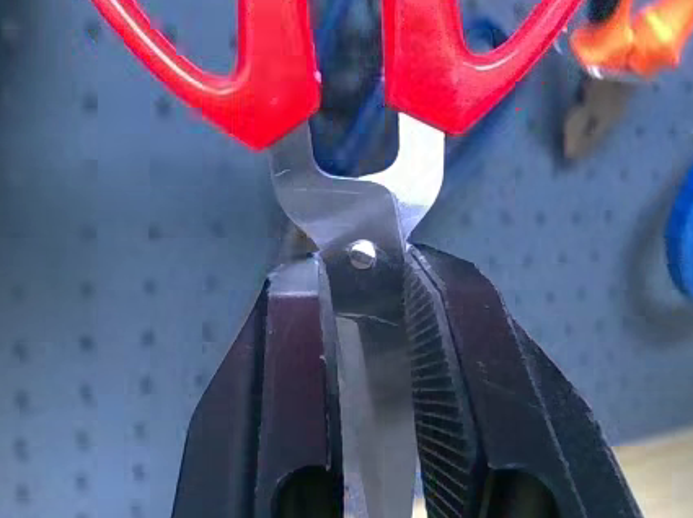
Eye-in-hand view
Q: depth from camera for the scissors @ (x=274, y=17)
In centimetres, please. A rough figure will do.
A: Roughly 9 centimetres.
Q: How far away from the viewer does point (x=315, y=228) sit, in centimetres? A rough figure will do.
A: It's 11 centimetres away.
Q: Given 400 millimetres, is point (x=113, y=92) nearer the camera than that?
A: Yes.
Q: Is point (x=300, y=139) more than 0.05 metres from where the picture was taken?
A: Yes.
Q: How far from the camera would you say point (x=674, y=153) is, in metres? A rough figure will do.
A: Close to 0.36 metres.
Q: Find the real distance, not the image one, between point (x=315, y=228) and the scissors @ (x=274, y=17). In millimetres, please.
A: ~35 millimetres
